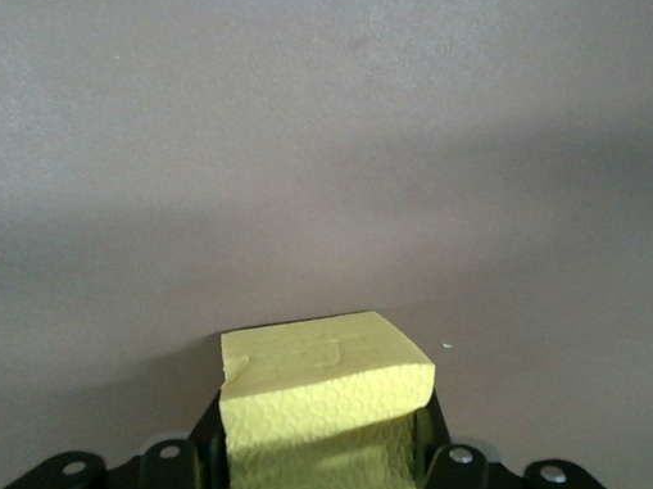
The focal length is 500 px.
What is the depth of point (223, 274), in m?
0.185
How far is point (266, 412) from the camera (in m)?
0.126
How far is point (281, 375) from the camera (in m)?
0.137
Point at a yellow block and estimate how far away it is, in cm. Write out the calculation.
Location: (322, 394)
Endpoints: (225, 425), (411, 425)
Size in pixels = 411 − 225 = 186 px
Real size ≈ 5.0 cm
Depth = focal length × real size ÷ size in pixels = 500 × 5.0 ÷ 186 = 13.4 cm
